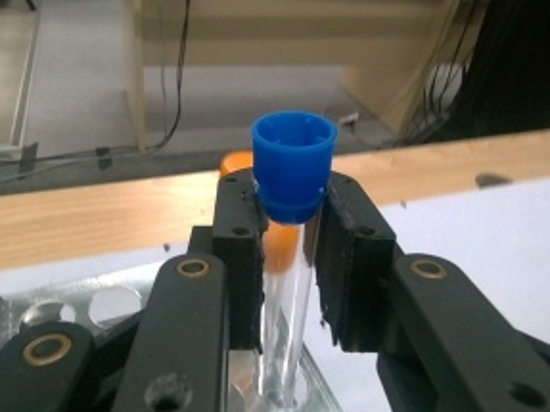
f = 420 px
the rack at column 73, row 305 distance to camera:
14.8 centimeters.
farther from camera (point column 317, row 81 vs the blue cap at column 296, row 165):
Point column 317, row 81.
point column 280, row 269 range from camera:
10.1 centimeters.
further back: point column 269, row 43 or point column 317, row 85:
Point column 317, row 85.
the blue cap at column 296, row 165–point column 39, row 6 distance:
344.7 centimeters.
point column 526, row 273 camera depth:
31.9 centimeters.
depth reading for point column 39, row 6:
276.5 centimeters.
